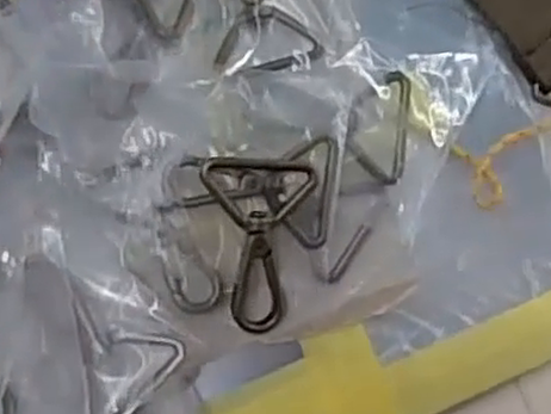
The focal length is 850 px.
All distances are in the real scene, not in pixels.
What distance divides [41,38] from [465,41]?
0.527 ft

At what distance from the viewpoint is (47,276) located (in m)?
0.29

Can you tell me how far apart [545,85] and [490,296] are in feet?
0.28

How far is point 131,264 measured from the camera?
30.9 cm

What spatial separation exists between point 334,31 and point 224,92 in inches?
1.90

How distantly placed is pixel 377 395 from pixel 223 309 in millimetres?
69

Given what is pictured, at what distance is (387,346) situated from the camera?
1.063 ft

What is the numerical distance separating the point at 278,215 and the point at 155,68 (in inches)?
2.78

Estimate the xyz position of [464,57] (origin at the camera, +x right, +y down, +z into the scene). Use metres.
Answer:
(0.073, -0.058, 0.331)

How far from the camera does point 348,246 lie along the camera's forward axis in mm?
321

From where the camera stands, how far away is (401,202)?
32.5 centimetres

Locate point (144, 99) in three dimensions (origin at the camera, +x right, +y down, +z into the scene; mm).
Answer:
(-48, -40, 313)

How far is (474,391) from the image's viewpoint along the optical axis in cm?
33.3

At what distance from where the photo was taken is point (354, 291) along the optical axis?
32.2cm

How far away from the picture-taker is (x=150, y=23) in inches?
12.32

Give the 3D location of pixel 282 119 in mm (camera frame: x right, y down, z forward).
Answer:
(2, -33, 321)

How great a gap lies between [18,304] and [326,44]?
0.15m

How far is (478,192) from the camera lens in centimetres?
32.7
